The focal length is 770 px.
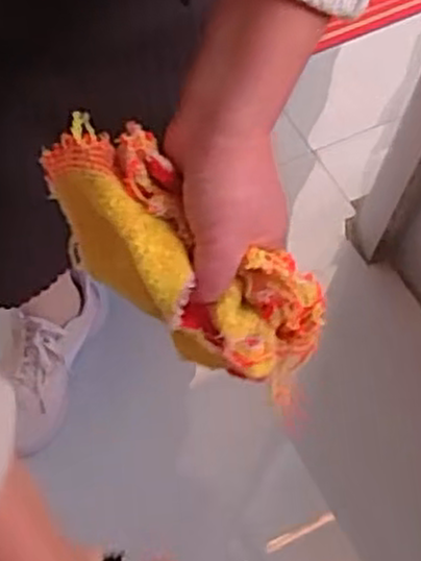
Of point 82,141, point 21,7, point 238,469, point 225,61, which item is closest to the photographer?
point 225,61

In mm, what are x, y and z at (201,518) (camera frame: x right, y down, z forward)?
(-26, 641, 2087)

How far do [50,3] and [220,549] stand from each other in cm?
178.4

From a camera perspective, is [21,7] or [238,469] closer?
[21,7]

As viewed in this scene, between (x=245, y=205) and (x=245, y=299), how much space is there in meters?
0.057

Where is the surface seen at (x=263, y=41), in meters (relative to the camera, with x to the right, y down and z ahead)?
(0.026, -0.120, 0.383)

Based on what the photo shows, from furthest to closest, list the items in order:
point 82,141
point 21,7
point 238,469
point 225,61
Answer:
point 238,469
point 21,7
point 82,141
point 225,61

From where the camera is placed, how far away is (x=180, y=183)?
431 millimetres

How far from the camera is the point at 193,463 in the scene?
2120 millimetres

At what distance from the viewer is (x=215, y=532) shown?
209.3 cm

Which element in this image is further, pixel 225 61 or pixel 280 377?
pixel 280 377

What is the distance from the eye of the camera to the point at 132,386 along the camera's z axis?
3.738 ft

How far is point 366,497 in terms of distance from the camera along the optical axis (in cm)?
141.1

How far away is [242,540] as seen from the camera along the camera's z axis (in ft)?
6.974

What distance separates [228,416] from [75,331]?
128.4 centimetres

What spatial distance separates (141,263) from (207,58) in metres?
0.114

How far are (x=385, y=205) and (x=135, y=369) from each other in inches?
17.00

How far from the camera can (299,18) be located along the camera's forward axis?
0.379 m

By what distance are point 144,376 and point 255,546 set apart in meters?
1.153

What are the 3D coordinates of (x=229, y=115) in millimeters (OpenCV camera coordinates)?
(10, -85, 394)

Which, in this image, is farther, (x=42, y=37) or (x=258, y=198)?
(x=42, y=37)

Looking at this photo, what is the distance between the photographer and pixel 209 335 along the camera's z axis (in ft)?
1.437

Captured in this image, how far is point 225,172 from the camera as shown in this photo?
40.3 cm
